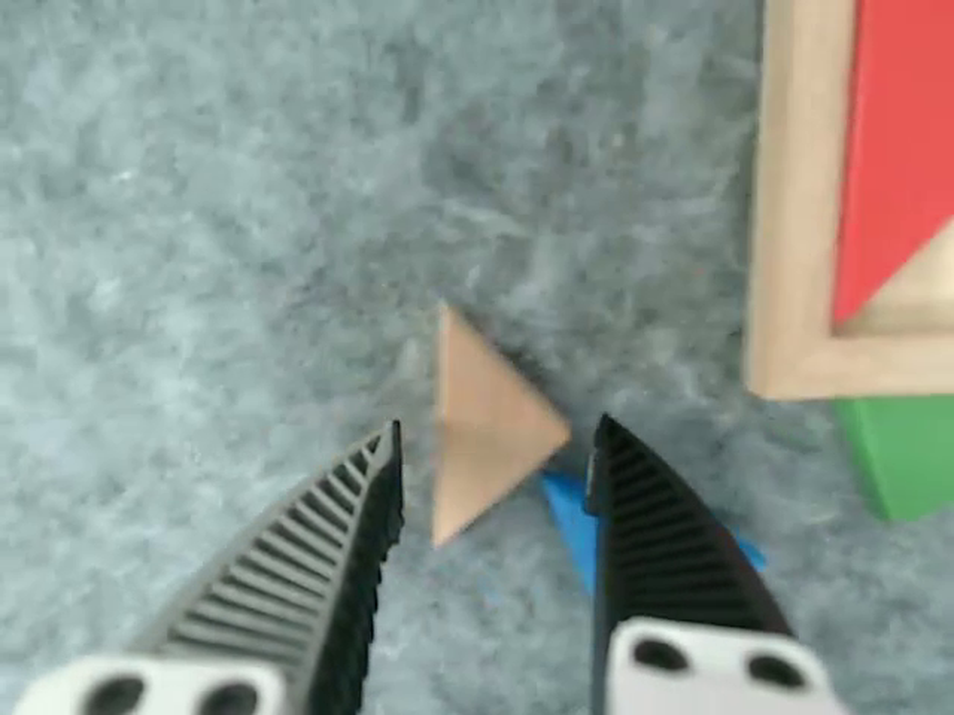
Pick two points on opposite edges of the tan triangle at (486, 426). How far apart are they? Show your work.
Actual size ≈ 2.5 cm
Endpoints: (437, 425), (570, 430)
Size in the image = √((570 − 437)² + (430 − 425)²) = 133 px
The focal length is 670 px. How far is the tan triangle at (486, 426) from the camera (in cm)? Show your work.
Depth = focal length × actual size / size in the image = 670 × 2.5 / 133 = 12.6 cm
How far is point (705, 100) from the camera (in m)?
0.117
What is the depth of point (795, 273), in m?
0.112
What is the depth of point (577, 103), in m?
0.118
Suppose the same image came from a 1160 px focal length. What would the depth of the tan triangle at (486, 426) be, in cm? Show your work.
Depth = focal length × actual size / size in the image = 1160 × 2.5 / 133 = 21.8 cm
